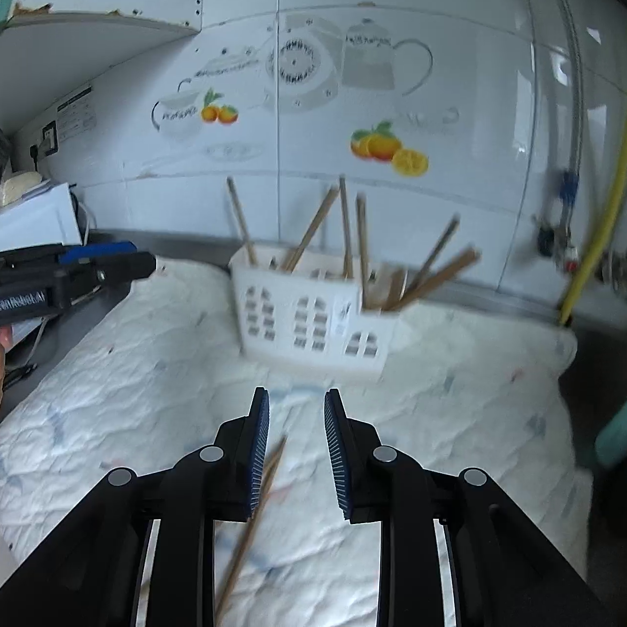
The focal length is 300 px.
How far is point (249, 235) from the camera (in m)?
0.46
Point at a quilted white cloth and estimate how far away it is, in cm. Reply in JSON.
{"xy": [467, 392], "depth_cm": 35.0}
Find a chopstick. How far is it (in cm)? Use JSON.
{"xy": [229, 181], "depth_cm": 39.9}
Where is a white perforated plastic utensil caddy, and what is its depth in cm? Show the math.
Position in the image: (300, 318)
Opposite edges: (236, 299), (395, 325)
Span in pixels = √((395 − 236)² + (325 − 299)²) = 161 px
Real span ≈ 18.4 cm
Depth = focal length × real span ÷ span in pixels = 300 × 18.4 ÷ 161 = 34.3 cm
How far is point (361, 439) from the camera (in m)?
0.09
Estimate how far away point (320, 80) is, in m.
0.29
